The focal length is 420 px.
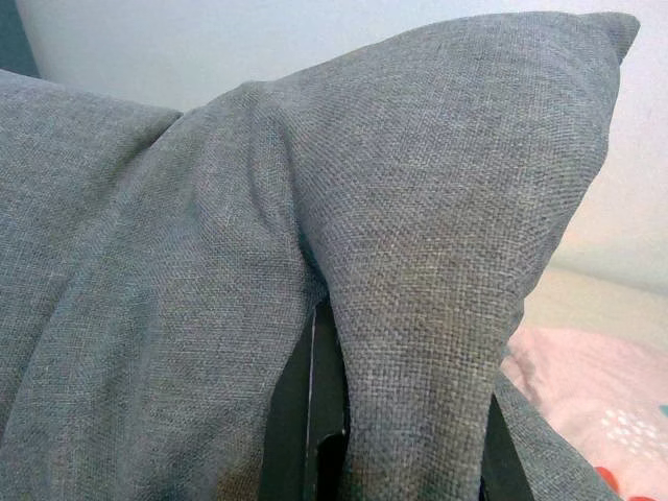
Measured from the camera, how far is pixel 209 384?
9.6 cm

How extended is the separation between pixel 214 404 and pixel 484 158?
0.08 m

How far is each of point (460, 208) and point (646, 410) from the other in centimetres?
49.9

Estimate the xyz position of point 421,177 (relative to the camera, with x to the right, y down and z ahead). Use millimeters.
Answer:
(18, -14, 87)

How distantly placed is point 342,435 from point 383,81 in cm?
8.4

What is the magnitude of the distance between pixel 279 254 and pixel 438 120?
4.9 cm

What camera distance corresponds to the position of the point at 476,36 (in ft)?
0.37

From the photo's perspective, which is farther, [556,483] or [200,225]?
[200,225]

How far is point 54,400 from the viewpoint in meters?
0.10

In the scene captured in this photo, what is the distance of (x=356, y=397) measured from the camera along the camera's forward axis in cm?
6.8

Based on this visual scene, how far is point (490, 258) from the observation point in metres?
0.07

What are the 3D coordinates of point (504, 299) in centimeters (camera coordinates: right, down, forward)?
(2.9, 0.9, 7.1)

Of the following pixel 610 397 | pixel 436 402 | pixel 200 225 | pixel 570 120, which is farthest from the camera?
pixel 610 397

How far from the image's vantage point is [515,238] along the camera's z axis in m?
0.08

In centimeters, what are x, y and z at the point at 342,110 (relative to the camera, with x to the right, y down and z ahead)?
(0.3, -3.4, 10.8)

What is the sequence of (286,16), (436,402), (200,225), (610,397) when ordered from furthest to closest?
(286,16) > (610,397) > (200,225) > (436,402)

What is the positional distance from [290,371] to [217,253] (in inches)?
1.71

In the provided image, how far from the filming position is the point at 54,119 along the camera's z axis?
14.1cm

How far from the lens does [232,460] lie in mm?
90

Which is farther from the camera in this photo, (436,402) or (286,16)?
(286,16)

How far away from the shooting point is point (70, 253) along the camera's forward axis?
0.12m

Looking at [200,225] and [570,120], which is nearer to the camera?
[570,120]

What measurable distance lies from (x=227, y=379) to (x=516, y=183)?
0.244 ft
